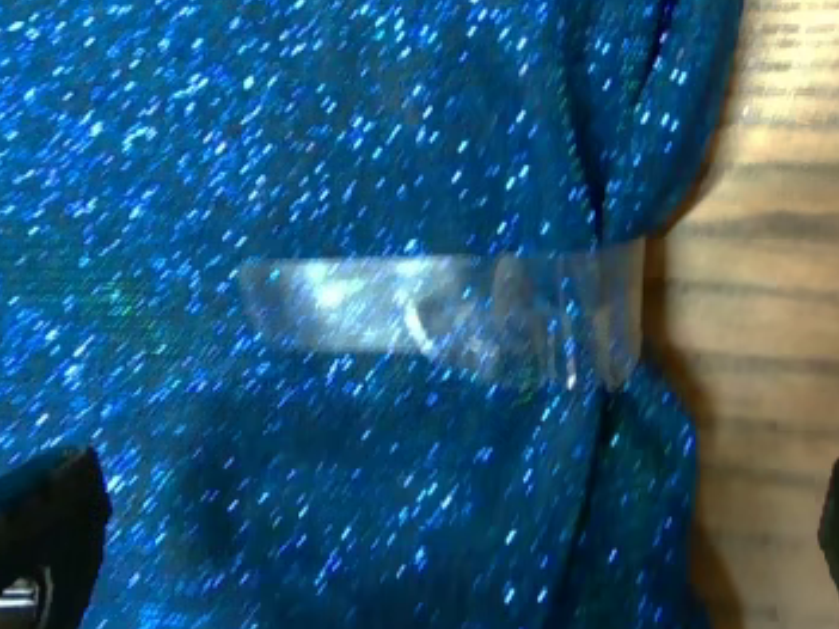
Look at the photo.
How far does the arm still need to advance before the fingertips are even with the glittery blue-green cloth seen at (175, 27) in millimetres? Roughly is fine. Leave out the unit. Answer: 92
camera image wise should i go up or down to be aiming at the glittery blue-green cloth seen at (175, 27) Answer: up
Is the glittery blue-green cloth seen at (175, 27) right of the gripper or left of it? Answer: left
